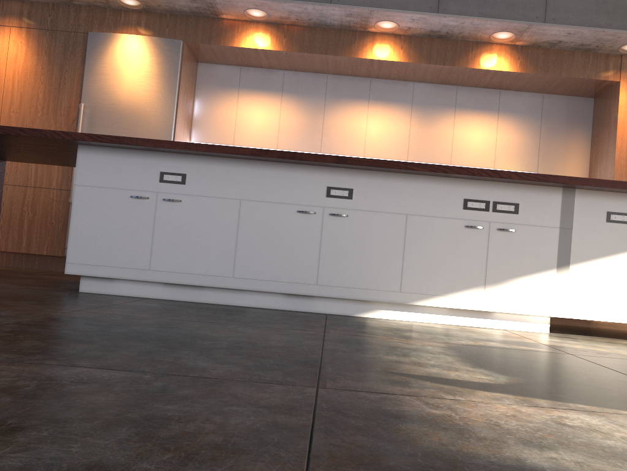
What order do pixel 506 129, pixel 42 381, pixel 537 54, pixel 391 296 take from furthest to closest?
pixel 506 129 > pixel 537 54 > pixel 391 296 > pixel 42 381

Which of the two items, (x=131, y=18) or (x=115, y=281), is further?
(x=131, y=18)

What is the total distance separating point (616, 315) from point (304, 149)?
373cm

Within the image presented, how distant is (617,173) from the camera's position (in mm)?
5398

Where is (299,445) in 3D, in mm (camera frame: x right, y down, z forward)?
(-23, 342, 882)

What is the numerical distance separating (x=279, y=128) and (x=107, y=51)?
6.18ft

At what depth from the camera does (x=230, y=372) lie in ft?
4.60

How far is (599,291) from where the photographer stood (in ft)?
10.8

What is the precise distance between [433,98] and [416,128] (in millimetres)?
388

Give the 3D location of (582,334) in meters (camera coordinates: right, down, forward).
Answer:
(1.76, 0.65, 3.48)

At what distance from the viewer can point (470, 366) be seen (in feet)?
5.96

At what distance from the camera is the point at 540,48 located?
18.1 ft

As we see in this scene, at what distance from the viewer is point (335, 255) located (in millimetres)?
3350

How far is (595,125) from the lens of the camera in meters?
5.91

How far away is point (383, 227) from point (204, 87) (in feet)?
11.9

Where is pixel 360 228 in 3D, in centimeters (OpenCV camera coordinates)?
(29, -4, 335)

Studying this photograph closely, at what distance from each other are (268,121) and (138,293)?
3.19 m

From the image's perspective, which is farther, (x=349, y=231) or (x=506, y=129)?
(x=506, y=129)

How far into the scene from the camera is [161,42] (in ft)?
18.3

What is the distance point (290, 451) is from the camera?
0.85m

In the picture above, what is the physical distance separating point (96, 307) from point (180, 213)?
3.01 ft

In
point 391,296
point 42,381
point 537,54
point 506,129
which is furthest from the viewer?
point 506,129

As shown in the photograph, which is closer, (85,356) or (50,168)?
(85,356)
